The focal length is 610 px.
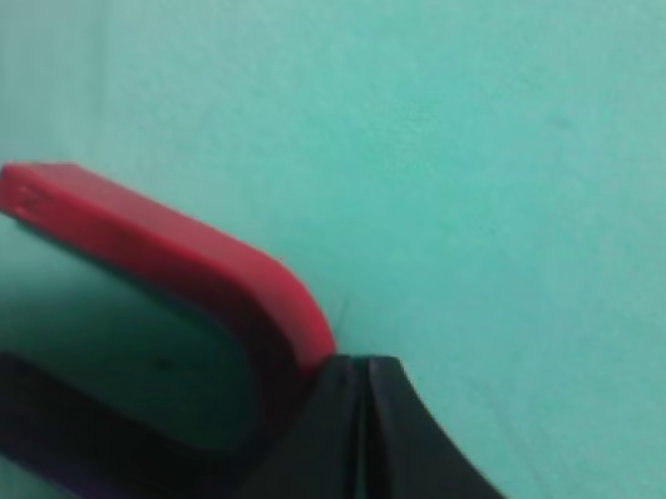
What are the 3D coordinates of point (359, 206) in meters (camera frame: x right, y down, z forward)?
(0.005, -0.008, 0.116)

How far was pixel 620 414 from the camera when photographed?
0.363 feet

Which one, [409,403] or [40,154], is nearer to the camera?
[409,403]

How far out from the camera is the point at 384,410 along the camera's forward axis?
93 mm

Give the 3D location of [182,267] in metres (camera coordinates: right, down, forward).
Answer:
(-0.027, 0.003, 0.113)

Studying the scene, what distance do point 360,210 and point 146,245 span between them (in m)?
0.040

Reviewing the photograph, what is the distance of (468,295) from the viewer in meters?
0.114

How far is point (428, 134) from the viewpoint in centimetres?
11.1

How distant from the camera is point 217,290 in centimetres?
11.2

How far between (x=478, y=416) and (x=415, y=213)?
40mm

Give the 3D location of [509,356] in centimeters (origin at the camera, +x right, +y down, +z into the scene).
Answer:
(3.3, 2.0, 11.4)

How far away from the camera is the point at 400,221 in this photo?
0.115 m

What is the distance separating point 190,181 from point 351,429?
0.202 feet

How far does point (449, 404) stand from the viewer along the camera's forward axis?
0.118 m

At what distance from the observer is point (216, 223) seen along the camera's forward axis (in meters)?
0.125

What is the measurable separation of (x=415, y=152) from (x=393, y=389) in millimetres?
42

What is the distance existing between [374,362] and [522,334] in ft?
0.091

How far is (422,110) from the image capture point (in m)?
0.110

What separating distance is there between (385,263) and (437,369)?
0.073ft
